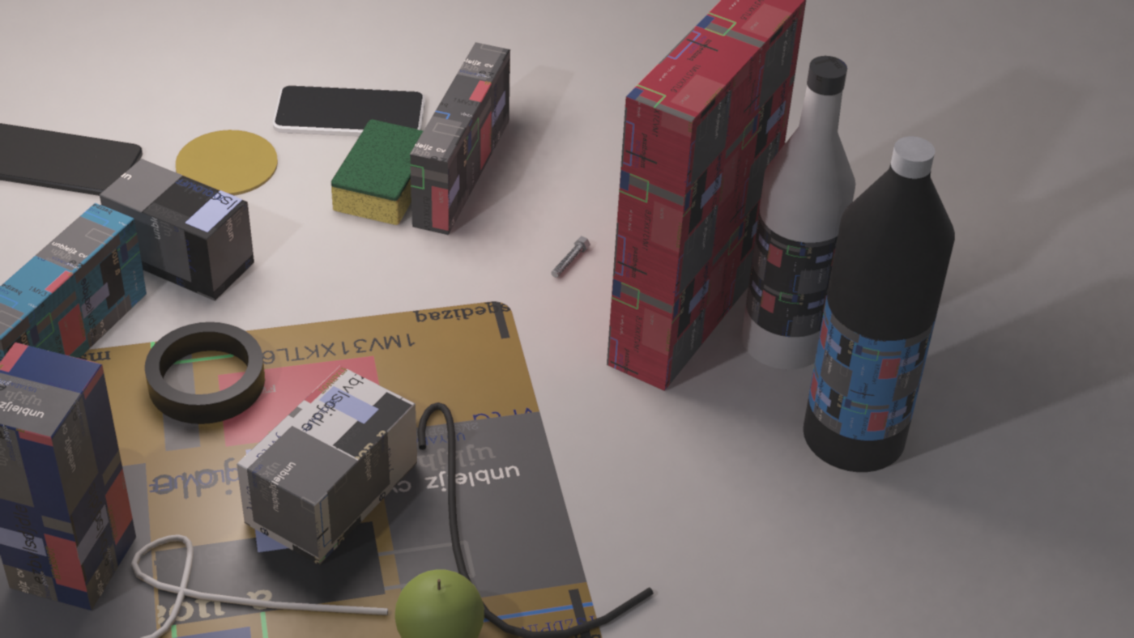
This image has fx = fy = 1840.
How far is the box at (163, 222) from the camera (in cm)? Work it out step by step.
Physical size ≈ 14.9 cm
Endpoints: (99, 195), (254, 261)
Size in the image = √((254 - 99)² + (261 - 195)²) = 168 px
Depth = focal length · physical size / size in the image = 1840 · 14.9 / 168 = 163.2 cm
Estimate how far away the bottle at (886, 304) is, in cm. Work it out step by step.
Physical size ≈ 8.6 cm
Endpoints: (827, 291), (935, 316)
Size in the image = √((935 - 827)² + (316 - 291)²) = 111 px
Depth = focal length · physical size / size in the image = 1840 · 8.6 / 111 = 142.6 cm
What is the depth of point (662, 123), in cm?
142.0
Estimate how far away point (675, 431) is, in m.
1.574
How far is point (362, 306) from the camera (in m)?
1.672
